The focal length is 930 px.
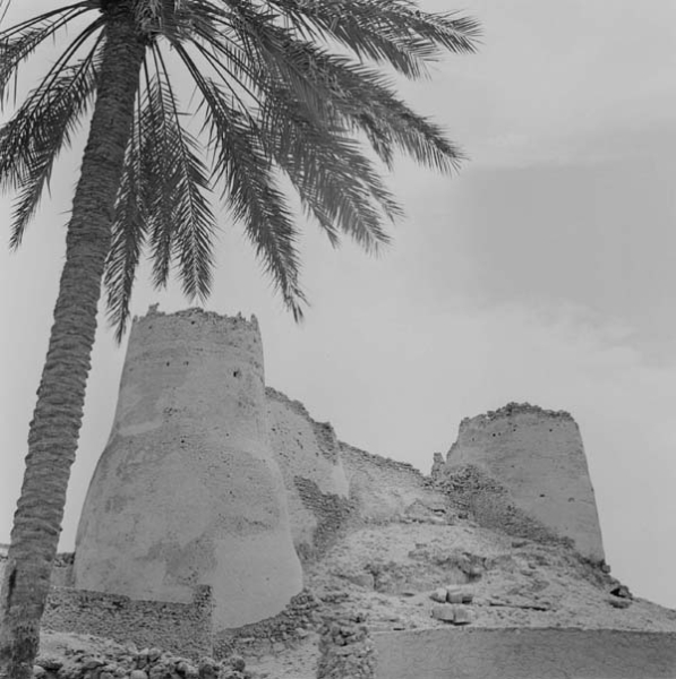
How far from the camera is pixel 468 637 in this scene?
12898 mm

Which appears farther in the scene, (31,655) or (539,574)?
(539,574)

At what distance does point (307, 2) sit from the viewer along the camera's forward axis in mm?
8969

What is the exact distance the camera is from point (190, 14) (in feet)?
29.6

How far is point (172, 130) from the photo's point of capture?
37.3 ft

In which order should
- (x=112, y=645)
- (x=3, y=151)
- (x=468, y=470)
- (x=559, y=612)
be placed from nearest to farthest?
(x=3, y=151) < (x=112, y=645) < (x=559, y=612) < (x=468, y=470)

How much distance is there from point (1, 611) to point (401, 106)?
6454mm

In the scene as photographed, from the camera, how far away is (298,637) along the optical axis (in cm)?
1528

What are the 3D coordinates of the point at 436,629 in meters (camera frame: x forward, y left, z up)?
(13.02, -1.38, -4.06)

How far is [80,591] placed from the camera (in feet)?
44.8

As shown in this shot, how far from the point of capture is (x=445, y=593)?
17.7m

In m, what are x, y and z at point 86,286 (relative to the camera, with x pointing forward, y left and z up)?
(8.85, 2.39, 0.50)

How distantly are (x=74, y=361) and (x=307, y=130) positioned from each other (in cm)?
361

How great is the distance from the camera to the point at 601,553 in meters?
22.2

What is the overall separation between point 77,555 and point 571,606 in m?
9.58

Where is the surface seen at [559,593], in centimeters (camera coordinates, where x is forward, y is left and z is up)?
(1892, -451, -517)

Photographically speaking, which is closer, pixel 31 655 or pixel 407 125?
pixel 31 655

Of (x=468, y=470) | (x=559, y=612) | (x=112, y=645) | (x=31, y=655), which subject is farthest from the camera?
(x=468, y=470)

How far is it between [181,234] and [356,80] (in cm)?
376

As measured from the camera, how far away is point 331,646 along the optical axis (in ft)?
42.2

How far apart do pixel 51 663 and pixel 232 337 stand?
752 centimetres

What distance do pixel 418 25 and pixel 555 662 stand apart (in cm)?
882

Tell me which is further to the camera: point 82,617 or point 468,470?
point 468,470
